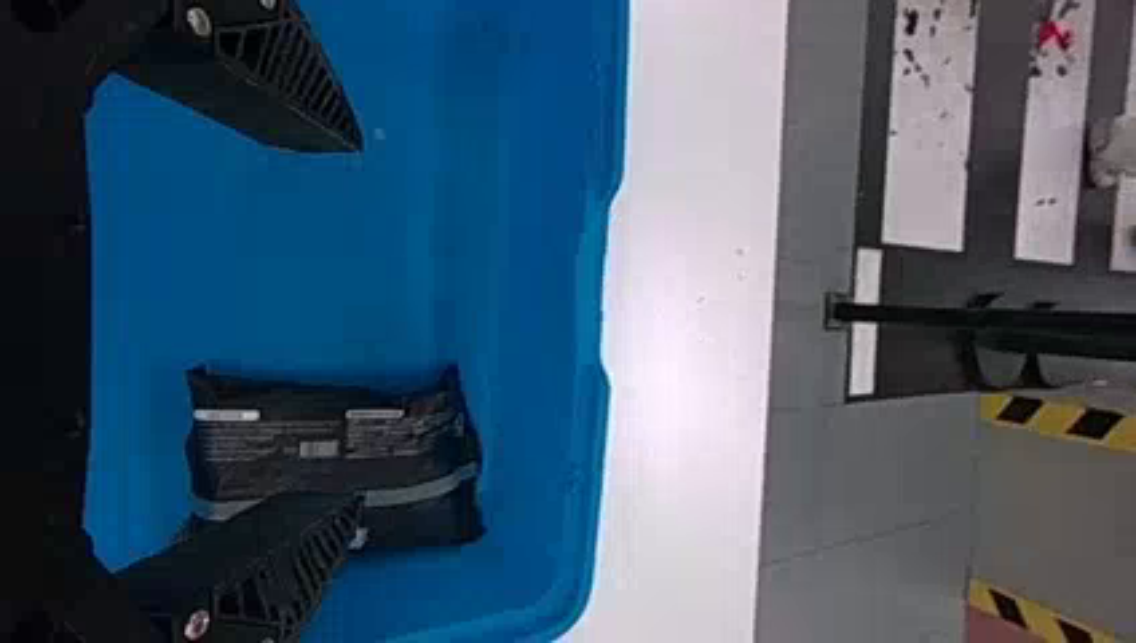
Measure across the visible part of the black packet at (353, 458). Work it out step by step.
Real size ≈ 12.6 cm
Edge pixels: (188, 458), (480, 458)
Size in the image = 480 - 188 = 292 px
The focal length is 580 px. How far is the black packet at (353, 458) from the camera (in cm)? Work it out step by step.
Distance = focal length · real size / size in the image = 580 · 12.6 / 292 = 25.0 cm
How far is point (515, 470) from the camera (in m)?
0.293
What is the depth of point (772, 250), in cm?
40.3
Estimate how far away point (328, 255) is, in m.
0.267
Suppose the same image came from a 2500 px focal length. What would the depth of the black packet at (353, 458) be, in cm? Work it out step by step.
Distance = focal length · real size / size in the image = 2500 · 12.6 / 292 = 107.9 cm
